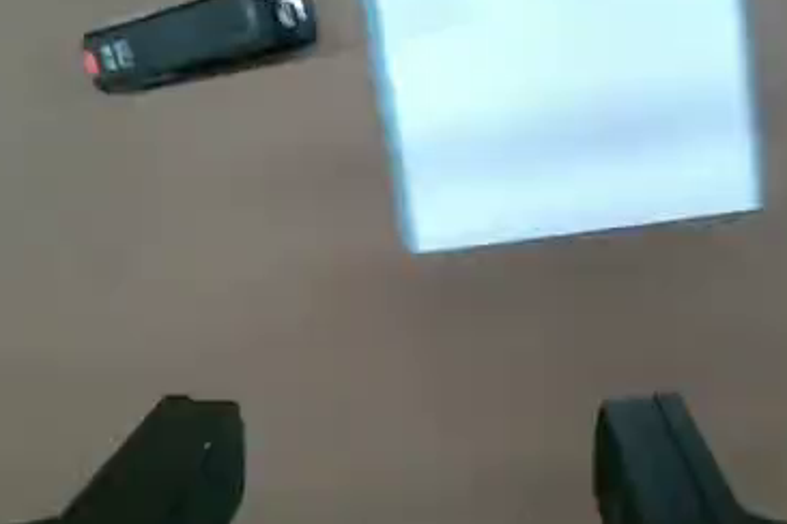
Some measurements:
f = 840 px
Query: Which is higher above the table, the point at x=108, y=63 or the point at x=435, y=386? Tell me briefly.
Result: Of the point at x=108, y=63 and the point at x=435, y=386, the point at x=108, y=63 is higher.
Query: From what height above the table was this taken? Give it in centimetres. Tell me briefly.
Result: The camera is 50.3cm above the table.
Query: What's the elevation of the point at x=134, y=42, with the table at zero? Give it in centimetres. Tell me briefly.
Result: The point at x=134, y=42 is 5.4cm above the table.
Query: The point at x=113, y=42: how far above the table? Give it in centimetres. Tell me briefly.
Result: The point at x=113, y=42 is 5.0cm above the table.
